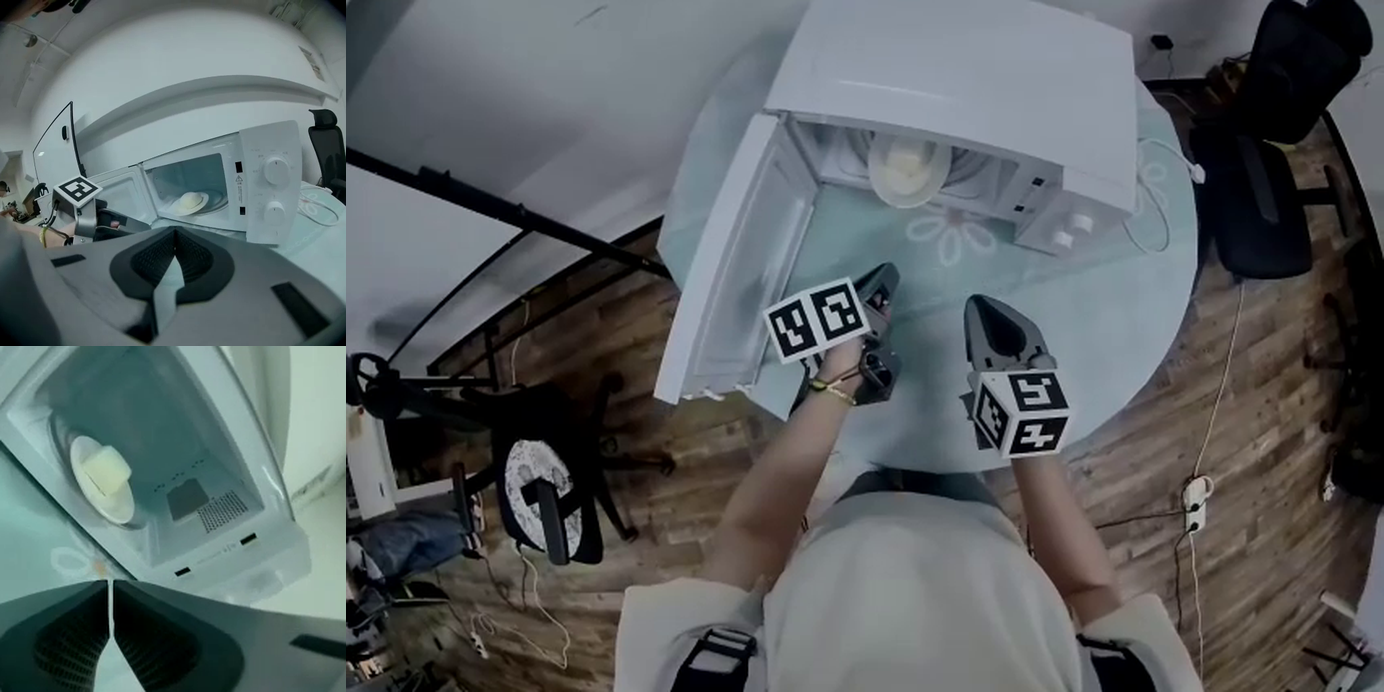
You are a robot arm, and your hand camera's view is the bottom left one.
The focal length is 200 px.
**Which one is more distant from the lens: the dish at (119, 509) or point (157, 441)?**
point (157, 441)

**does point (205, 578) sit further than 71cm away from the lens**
no

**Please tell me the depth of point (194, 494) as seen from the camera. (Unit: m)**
0.376m

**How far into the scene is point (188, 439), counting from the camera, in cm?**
44.0cm

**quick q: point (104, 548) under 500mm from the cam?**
yes

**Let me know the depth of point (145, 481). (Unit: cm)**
47.2cm

